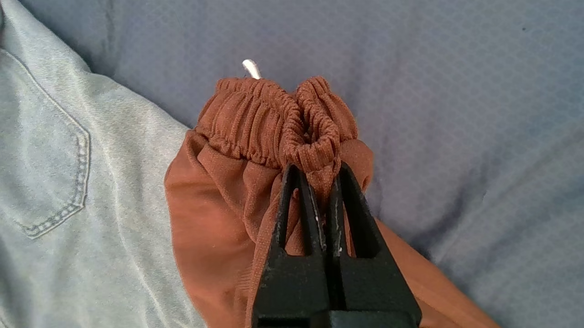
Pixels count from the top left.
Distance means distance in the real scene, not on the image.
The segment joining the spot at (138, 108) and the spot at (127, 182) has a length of six centimetres.
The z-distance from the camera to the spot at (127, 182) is twenty-three centimetres.
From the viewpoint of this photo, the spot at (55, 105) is twenty-four centimetres away.
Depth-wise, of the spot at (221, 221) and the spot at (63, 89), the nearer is the spot at (221, 221).
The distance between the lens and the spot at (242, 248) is seventeen centimetres.
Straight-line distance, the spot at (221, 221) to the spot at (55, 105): nineteen centimetres.
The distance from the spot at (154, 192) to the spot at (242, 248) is eleven centimetres.
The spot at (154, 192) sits twenty-three centimetres from the camera.
